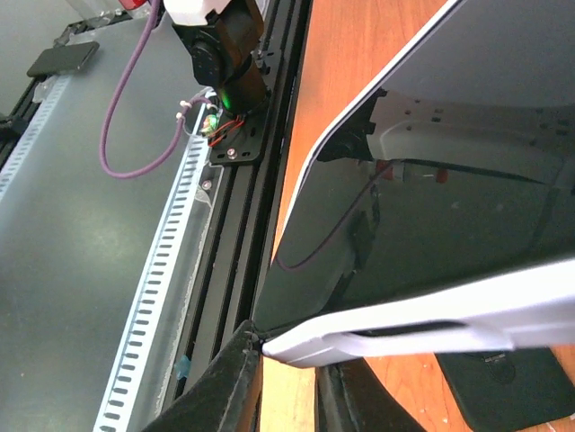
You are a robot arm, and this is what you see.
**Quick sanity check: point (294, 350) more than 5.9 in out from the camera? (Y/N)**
N

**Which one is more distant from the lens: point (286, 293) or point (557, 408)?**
Point (557, 408)

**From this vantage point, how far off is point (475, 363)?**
Approx. 10.3 in

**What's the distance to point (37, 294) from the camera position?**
Approx. 17.4 in

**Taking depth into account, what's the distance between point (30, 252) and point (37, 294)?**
Approx. 3.0 in

